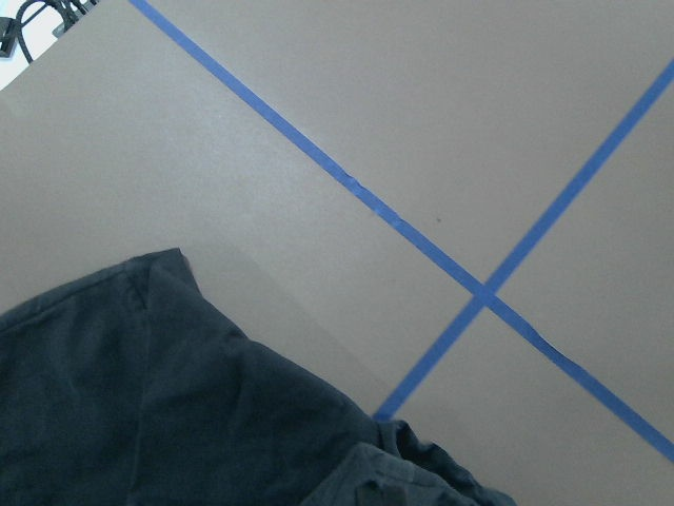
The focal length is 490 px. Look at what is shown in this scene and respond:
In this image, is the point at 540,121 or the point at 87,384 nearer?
the point at 87,384

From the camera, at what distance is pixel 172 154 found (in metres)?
0.382

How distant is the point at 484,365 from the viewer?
0.325 meters

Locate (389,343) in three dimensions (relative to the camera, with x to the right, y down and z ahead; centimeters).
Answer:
(3.5, 6.3, 33.3)

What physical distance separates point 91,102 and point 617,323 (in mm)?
432

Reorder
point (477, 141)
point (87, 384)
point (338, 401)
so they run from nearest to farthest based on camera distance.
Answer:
point (338, 401) < point (87, 384) < point (477, 141)

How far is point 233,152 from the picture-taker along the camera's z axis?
0.379m

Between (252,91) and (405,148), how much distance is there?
0.133 meters

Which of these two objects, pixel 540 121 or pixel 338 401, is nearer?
pixel 338 401

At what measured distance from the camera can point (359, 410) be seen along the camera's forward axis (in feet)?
1.015

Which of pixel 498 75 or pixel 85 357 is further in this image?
pixel 498 75

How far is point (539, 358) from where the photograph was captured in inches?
12.73

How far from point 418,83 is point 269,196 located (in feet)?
0.484

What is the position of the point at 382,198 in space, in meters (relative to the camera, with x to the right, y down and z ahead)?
(0.033, -0.039, 0.360)

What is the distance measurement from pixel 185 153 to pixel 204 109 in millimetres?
41

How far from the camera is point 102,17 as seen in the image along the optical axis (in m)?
0.422

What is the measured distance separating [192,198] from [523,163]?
25.0 cm

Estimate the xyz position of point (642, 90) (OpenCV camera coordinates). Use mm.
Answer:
(232, -123, 370)

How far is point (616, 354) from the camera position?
12.61 inches

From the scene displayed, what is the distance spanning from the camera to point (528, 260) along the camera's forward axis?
34.1cm

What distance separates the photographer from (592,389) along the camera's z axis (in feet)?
1.037

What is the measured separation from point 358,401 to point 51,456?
0.686 feet

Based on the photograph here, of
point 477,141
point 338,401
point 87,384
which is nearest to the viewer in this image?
point 338,401
